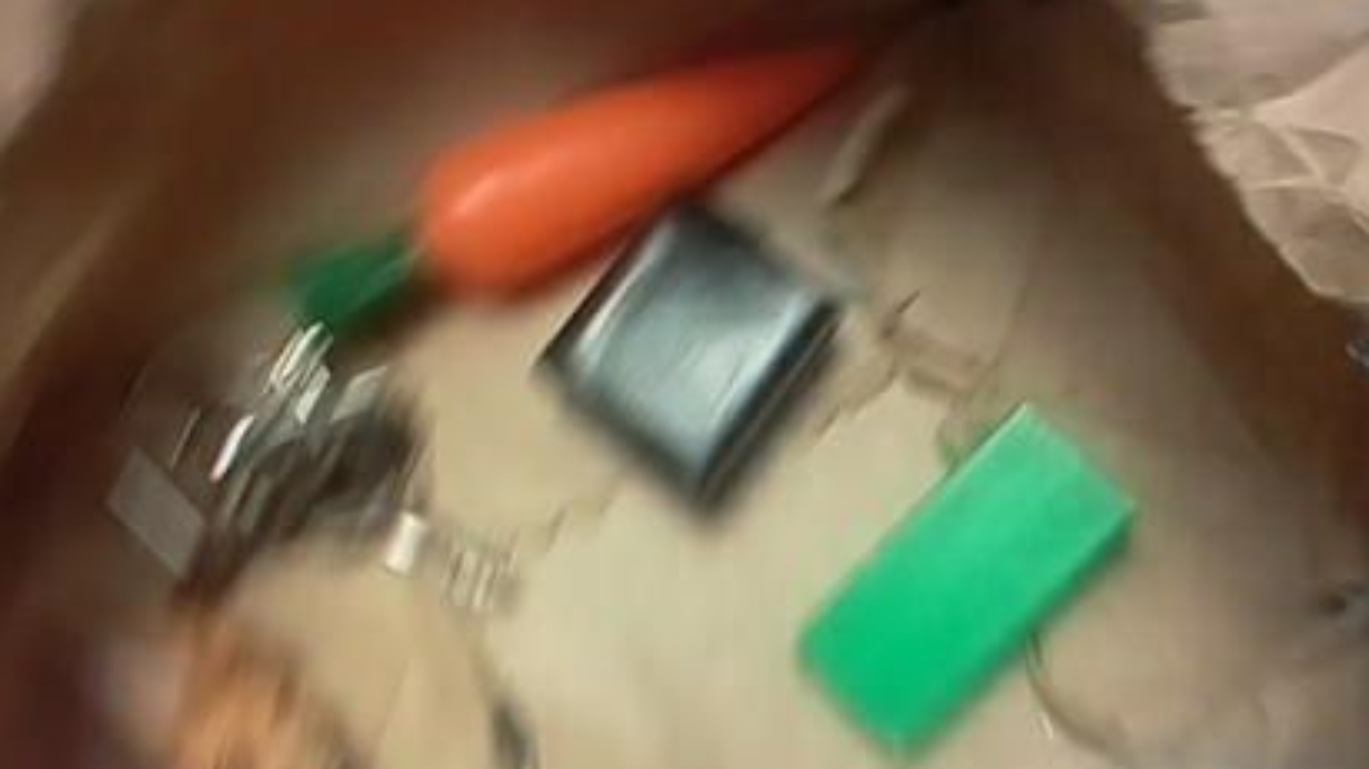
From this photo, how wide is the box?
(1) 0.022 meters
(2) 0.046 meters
(2) 0.046 meters

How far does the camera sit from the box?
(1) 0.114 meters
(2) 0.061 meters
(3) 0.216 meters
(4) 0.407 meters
(3) 0.216 meters

